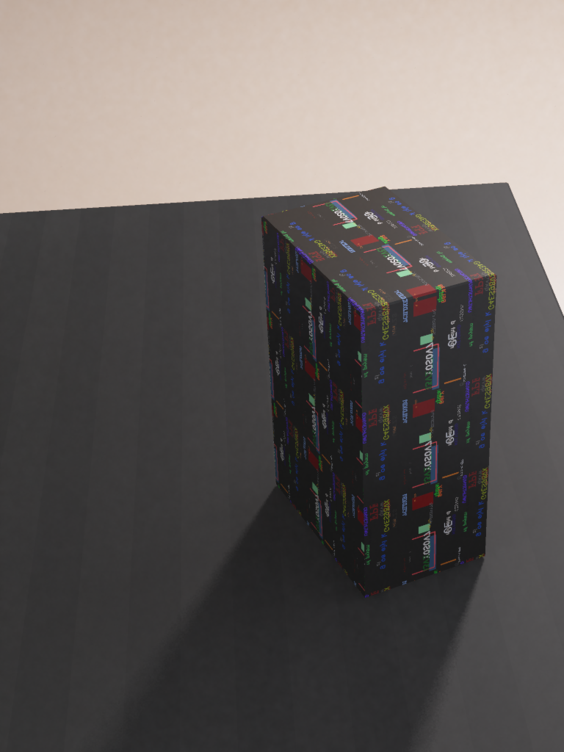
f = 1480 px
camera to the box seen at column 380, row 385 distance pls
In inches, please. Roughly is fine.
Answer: 26 in
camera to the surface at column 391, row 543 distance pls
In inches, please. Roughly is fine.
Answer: 28 in
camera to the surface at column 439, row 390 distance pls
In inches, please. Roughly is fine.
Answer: 26 in
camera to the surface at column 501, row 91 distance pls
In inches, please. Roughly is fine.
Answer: 110 in
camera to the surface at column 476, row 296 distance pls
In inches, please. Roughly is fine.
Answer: 26 in
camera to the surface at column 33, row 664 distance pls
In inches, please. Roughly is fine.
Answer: 27 in
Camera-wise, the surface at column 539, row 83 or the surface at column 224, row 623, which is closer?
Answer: The surface at column 224, row 623
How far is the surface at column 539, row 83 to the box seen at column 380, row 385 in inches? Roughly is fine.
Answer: 90 in
